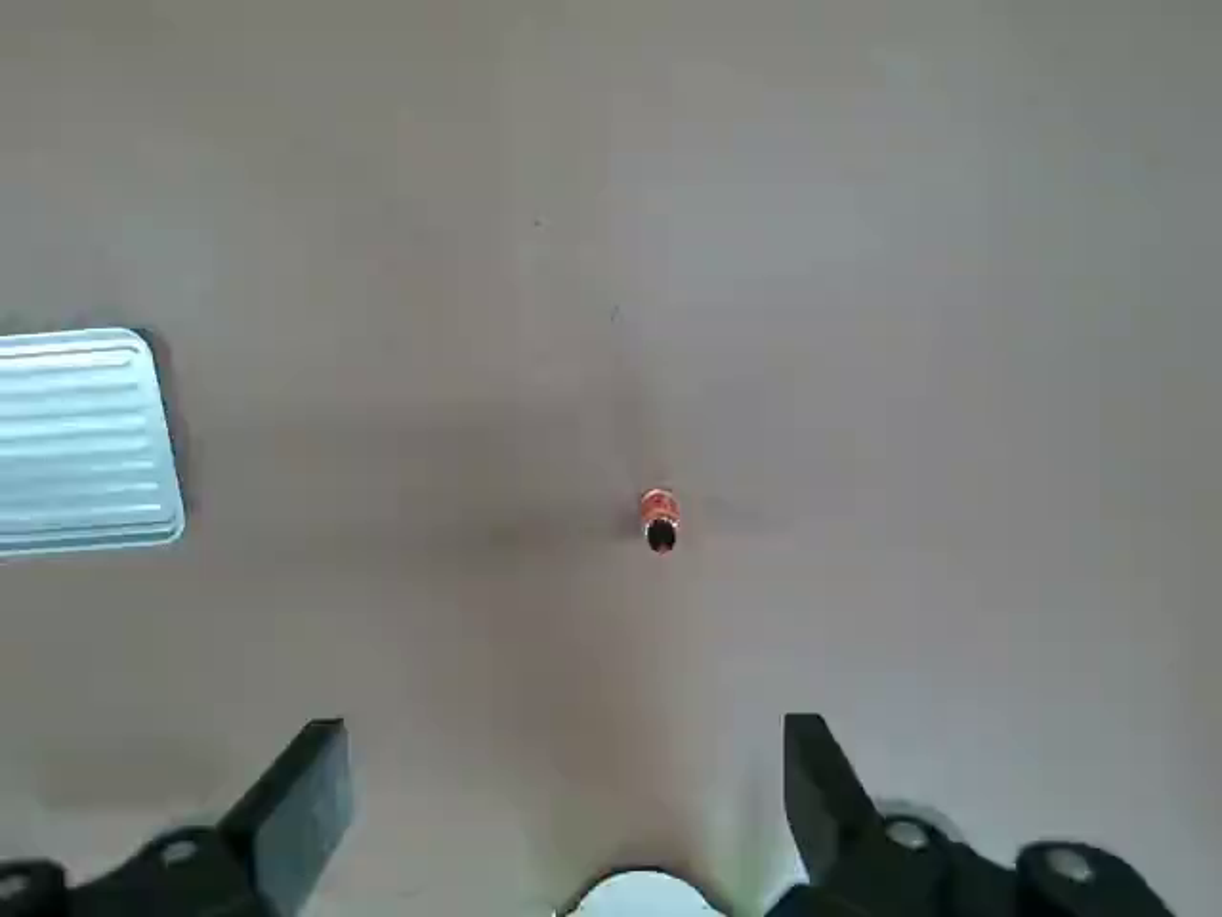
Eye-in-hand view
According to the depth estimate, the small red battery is 0.630m from the camera.
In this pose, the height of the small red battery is 0.092m.
